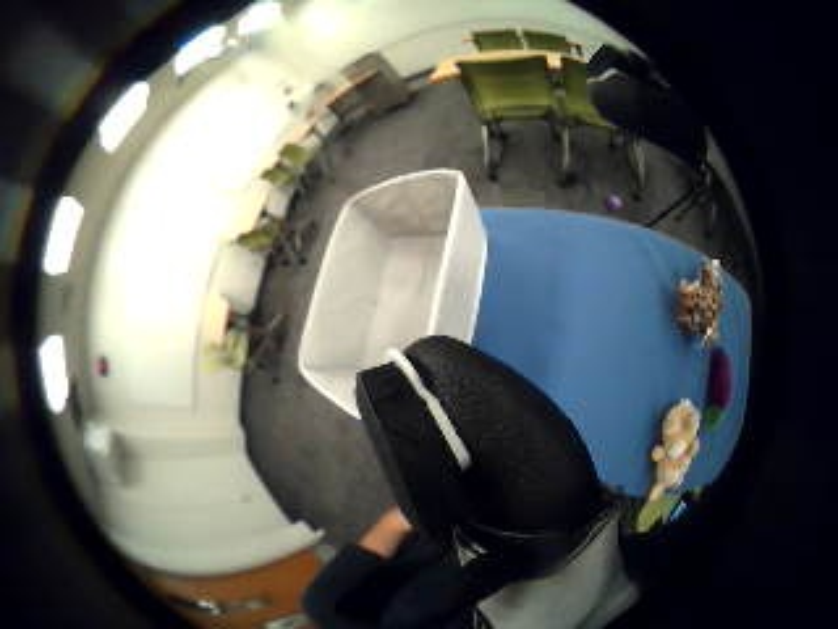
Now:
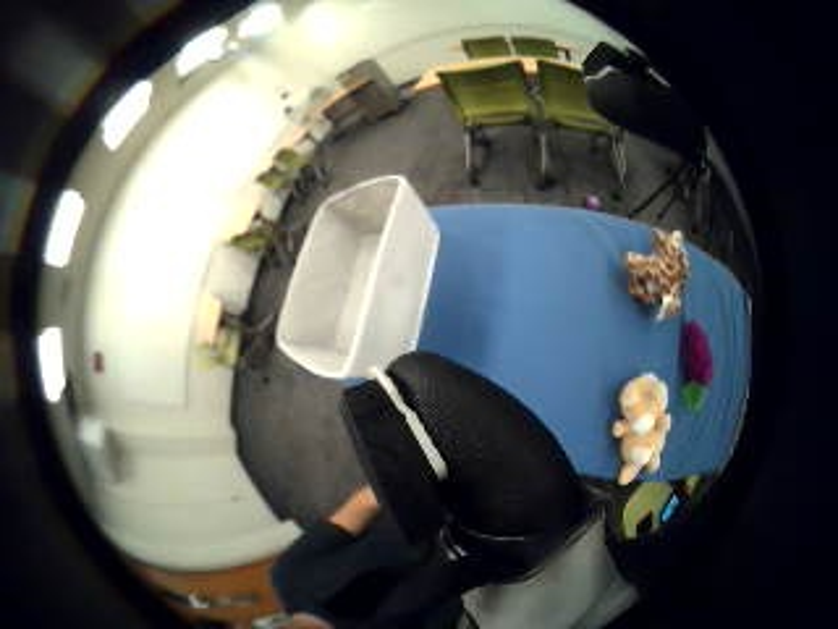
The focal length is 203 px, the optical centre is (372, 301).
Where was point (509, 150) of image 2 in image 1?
[528, 146]
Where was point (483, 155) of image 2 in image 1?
[500, 151]
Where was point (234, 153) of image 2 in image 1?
[238, 149]
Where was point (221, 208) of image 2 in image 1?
[226, 206]
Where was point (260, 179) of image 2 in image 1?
[265, 176]
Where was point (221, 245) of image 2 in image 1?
[226, 244]
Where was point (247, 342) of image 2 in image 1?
[256, 342]
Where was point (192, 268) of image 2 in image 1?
[198, 268]
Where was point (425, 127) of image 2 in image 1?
[436, 119]
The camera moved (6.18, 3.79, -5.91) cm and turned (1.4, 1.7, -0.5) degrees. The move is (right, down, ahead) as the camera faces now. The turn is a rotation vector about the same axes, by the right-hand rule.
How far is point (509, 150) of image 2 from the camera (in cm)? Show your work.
In image 1: (528, 146)
Lens distortion: too large to triangulate
Estimated depth ≈ 113.4 cm
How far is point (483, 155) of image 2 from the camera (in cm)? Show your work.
In image 1: (500, 151)
Lens distortion: too large to triangulate
Estimated depth ≈ 126.4 cm
